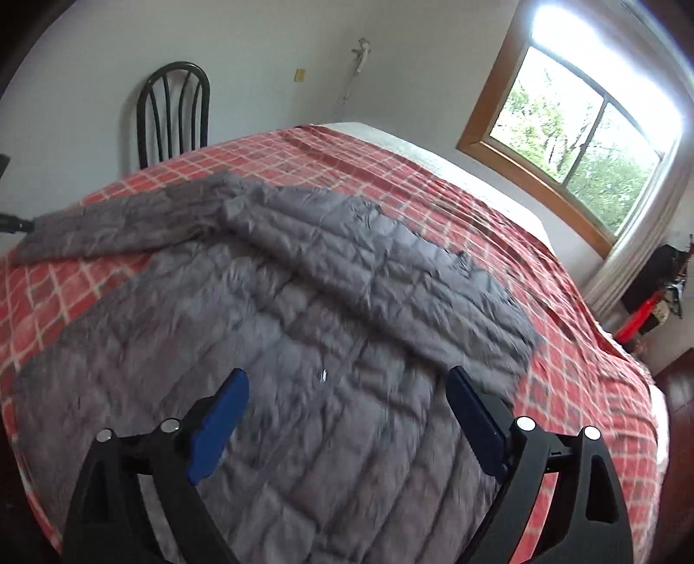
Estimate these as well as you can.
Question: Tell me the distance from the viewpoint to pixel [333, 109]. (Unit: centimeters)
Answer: 164.2 centimeters

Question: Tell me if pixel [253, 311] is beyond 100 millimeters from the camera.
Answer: Yes

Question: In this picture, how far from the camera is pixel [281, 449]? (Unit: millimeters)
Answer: 154 millimeters

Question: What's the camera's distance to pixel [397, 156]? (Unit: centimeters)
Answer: 75.6 centimeters

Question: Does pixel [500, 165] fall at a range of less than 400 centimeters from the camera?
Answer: Yes

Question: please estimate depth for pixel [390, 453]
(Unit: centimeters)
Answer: 17.1 centimeters

